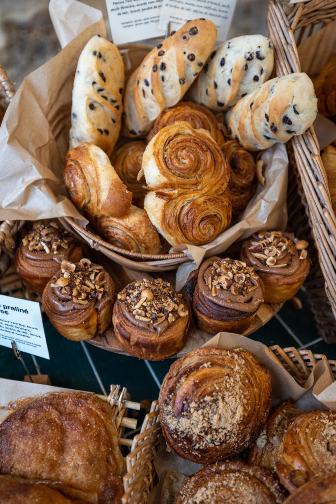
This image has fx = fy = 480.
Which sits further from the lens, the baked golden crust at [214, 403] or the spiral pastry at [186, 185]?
The spiral pastry.
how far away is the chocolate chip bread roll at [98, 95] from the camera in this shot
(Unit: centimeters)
56.9 centimeters.
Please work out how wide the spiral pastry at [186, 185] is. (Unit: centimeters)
9.2 centimeters.
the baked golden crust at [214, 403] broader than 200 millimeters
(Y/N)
N.
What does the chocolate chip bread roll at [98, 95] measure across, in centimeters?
5.7 centimeters.
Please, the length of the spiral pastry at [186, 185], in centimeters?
13.3 centimeters.
